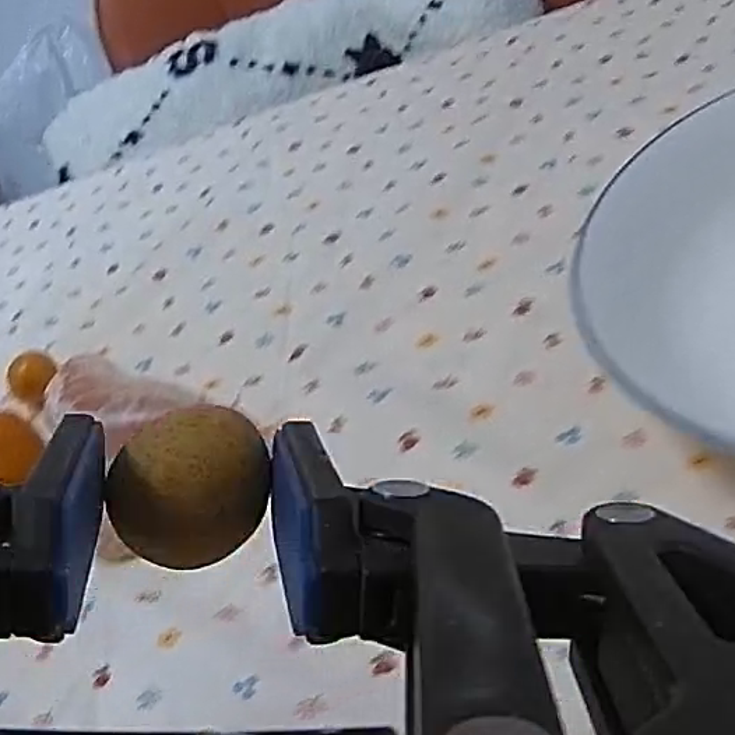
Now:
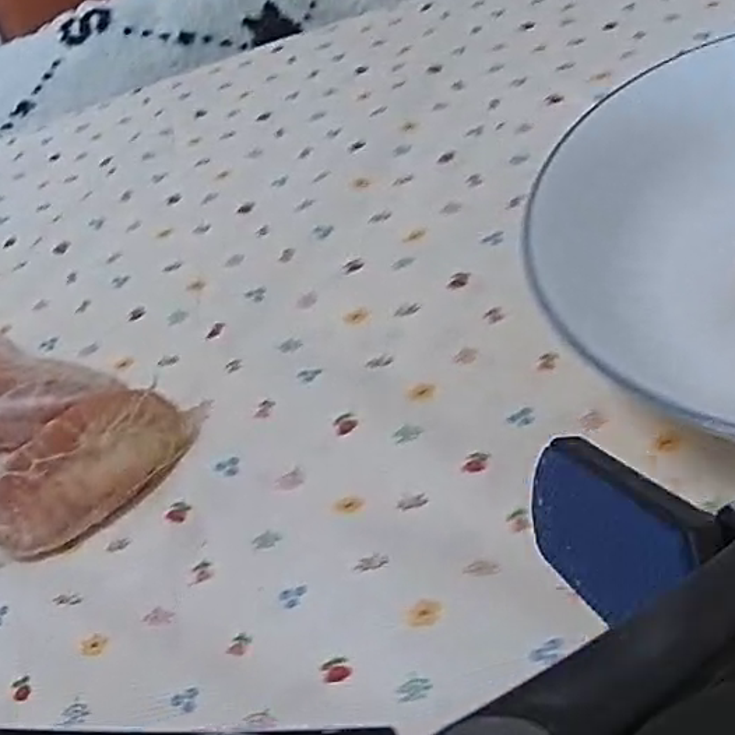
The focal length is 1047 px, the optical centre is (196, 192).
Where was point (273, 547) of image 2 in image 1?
hidden
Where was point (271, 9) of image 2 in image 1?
[373, 40]
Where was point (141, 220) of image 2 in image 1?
[236, 248]
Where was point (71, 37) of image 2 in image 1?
[179, 68]
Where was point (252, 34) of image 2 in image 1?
[354, 64]
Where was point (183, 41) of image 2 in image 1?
[287, 72]
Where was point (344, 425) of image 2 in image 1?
[408, 441]
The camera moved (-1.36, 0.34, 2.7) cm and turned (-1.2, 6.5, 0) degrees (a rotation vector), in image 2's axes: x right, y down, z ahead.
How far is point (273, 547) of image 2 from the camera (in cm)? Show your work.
In image 1: hidden, so can't triangulate
Estimated depth ≈ 27.4 cm
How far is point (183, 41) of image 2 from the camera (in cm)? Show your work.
In image 1: (287, 72)
Lens distortion: small
Without the rotation = (287, 72) rotated by (1.2, -6.5, 0) degrees = (168, 50)
Disparity in x = 168 − 183 = -15 px
Pixels from centre = 168 − 196 = -28 px
Depth = (focal length × move right − pixels from centre × move ahead) / disparity = (1047 × (-1.36) − (-28) × 2.7) / (-15) = (-1423.92 − (-75.6)) / (-15) = -1348.32 / (-15) = 89.9 cm
